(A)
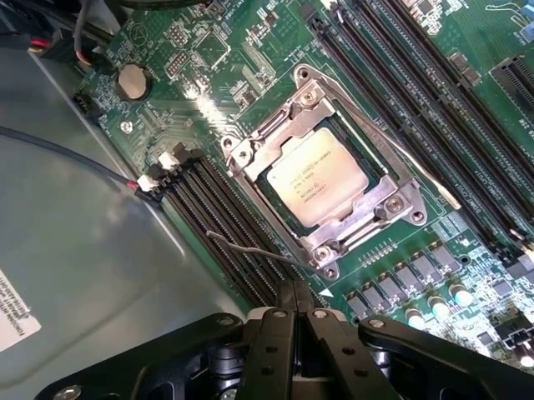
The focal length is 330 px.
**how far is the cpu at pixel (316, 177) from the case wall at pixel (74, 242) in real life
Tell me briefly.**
Roughly 0.121 m.

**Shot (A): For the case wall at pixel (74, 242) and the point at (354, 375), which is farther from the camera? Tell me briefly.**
The case wall at pixel (74, 242) is further.

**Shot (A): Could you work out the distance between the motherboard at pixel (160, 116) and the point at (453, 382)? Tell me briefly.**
About 0.191 m apart.

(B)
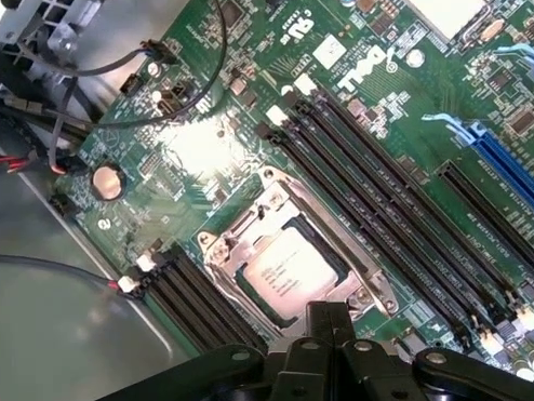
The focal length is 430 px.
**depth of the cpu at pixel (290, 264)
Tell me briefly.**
About 0.229 m.

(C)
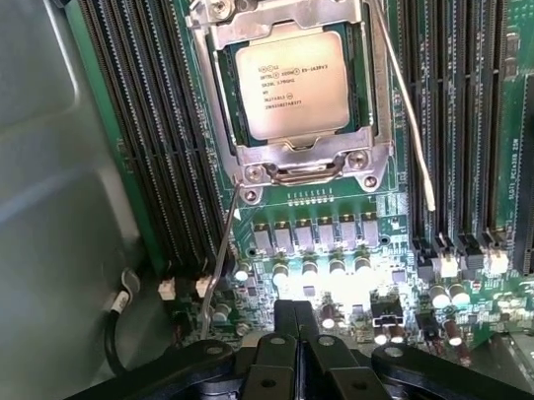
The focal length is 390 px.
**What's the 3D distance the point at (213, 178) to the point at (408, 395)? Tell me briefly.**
roughly 0.124 m

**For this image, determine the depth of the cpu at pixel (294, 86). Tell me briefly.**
Roughly 0.158 m from the viewpoint.

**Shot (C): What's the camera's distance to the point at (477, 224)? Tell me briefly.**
0.179 m or so.

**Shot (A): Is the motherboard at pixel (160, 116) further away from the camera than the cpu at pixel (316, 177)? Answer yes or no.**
yes

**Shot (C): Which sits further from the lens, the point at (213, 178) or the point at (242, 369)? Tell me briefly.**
It would be the point at (213, 178).

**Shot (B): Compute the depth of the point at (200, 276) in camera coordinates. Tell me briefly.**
The camera is 0.254 m from the point at (200, 276).

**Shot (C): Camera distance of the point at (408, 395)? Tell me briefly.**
0.096 m or so.

